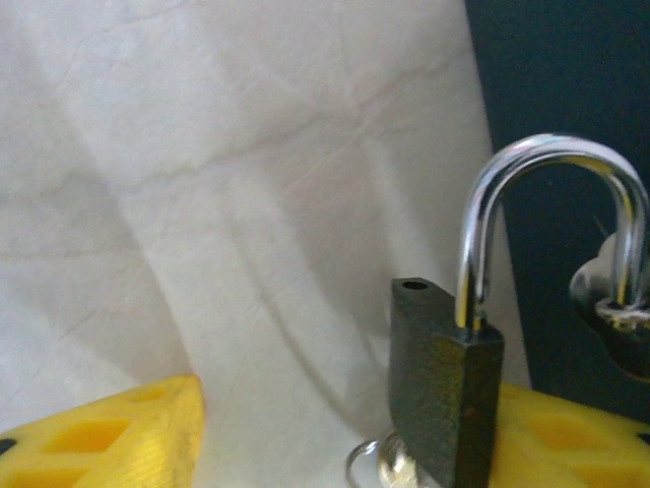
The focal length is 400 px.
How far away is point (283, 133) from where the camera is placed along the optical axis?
97 mm

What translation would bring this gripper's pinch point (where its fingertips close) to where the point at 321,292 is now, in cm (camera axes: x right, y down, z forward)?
(0.0, -2.4, 0.5)

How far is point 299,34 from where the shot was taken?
3.84 inches

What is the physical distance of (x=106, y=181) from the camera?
0.309 ft

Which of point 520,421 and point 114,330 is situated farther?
point 114,330

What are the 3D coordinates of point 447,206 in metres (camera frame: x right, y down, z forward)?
(0.032, -0.010, 0.100)

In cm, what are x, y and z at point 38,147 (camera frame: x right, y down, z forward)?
(-6.6, -2.3, 9.3)

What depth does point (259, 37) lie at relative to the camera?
0.10 meters

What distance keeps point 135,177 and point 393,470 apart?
9.6cm

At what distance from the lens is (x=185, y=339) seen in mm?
95

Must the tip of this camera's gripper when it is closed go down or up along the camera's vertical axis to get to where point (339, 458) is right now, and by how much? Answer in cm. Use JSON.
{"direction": "down", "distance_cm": 1.7}

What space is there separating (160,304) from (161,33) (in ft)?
0.21

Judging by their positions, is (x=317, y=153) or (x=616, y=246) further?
(x=317, y=153)

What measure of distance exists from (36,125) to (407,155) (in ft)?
0.29

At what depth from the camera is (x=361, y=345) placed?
99mm

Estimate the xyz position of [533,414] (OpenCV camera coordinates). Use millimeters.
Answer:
(38, 30, 70)

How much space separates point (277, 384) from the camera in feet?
0.32

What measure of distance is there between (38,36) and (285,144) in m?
0.06

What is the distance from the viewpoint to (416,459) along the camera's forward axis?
7.6 cm

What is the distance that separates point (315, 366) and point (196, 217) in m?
0.05

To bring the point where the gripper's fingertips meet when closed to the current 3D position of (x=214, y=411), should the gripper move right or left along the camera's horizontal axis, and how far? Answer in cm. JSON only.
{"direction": "left", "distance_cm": 2.6}

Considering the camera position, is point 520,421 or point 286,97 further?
point 286,97

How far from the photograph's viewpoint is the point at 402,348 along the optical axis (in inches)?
3.07

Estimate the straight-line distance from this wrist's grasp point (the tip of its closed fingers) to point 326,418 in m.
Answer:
0.009
